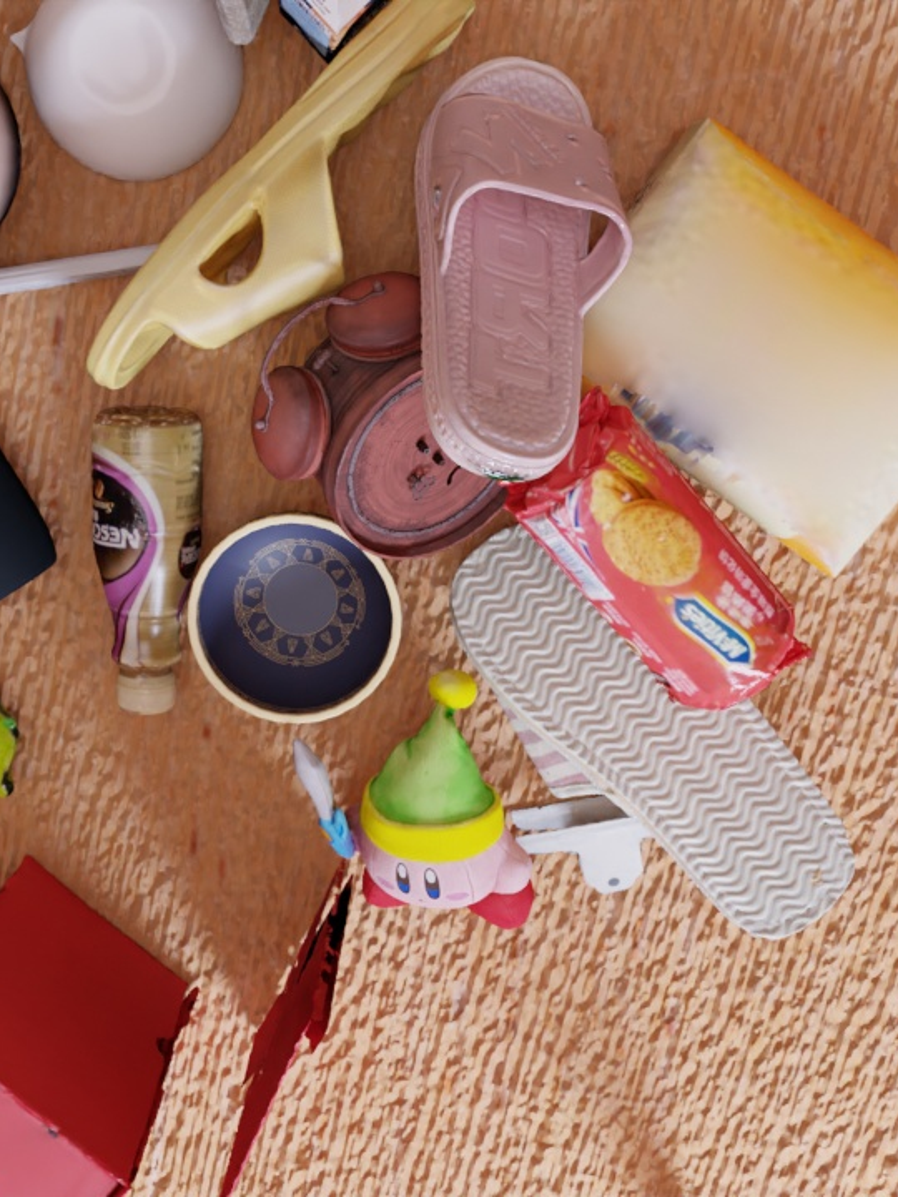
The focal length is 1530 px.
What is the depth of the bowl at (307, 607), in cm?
82.7
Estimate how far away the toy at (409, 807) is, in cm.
82.3
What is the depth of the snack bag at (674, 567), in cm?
75.8
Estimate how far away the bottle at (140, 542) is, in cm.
82.9
